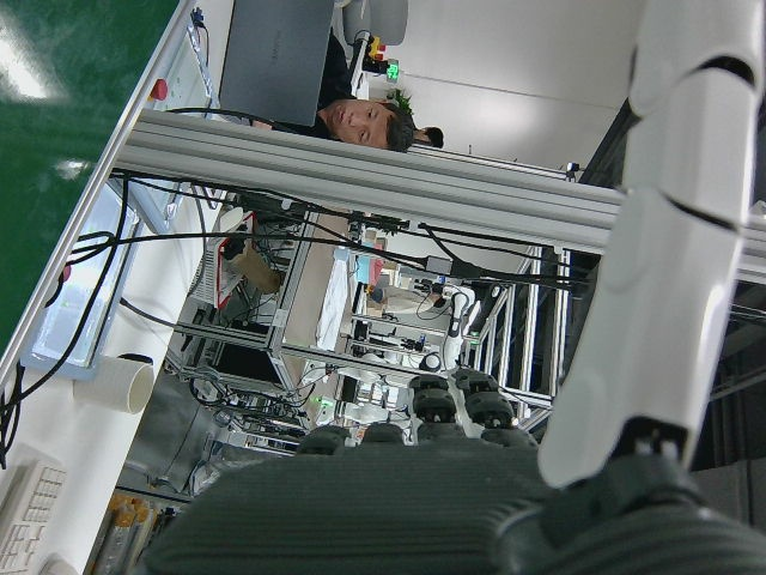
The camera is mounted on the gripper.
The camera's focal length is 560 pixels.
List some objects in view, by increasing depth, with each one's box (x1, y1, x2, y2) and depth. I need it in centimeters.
1. white keyboard: [0, 461, 66, 574], 76.9 cm
2. white paper roll: [73, 356, 154, 413], 87.3 cm
3. dark gray laptop: [219, 0, 334, 126], 119.3 cm

